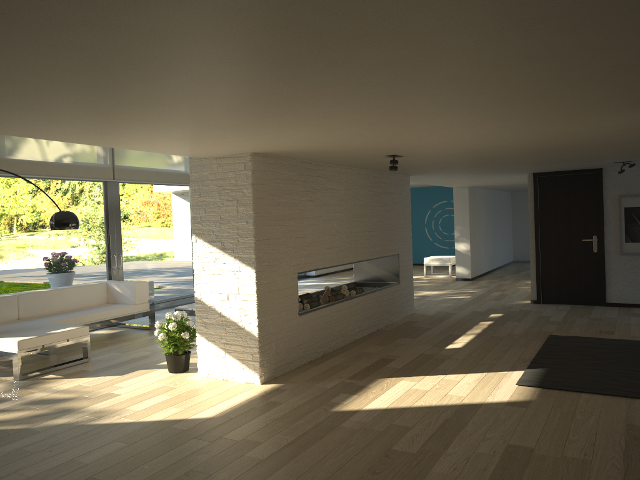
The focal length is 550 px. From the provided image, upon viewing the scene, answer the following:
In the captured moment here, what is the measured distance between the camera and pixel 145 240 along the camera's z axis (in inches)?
352

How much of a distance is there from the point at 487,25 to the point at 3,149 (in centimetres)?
681

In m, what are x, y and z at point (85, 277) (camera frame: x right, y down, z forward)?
(-3.36, 0.64, 7.94)

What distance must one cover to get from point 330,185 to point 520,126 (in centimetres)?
240

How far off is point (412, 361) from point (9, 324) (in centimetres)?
430

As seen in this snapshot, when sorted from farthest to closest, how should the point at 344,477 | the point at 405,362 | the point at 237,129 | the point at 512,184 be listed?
the point at 512,184
the point at 405,362
the point at 237,129
the point at 344,477

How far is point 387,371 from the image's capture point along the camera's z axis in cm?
493

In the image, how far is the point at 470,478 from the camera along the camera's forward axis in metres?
2.87

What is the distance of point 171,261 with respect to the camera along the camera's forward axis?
9.41 meters

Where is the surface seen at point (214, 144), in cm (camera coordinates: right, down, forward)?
(-77, -65, 406)

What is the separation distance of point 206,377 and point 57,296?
2.88 metres

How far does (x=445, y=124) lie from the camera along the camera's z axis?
3.59 meters

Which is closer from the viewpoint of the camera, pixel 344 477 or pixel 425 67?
pixel 425 67

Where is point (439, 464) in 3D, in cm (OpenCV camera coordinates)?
(66, 127, 304)

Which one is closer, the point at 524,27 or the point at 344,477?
the point at 524,27

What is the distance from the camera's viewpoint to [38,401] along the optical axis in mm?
4443

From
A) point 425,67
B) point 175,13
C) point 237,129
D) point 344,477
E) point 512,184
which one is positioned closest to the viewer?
point 175,13

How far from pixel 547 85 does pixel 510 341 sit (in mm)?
3922

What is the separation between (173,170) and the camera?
9400mm

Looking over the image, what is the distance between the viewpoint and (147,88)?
2362mm

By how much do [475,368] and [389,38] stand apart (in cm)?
378

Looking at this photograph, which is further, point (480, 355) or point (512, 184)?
point (512, 184)

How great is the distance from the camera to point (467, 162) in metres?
6.17
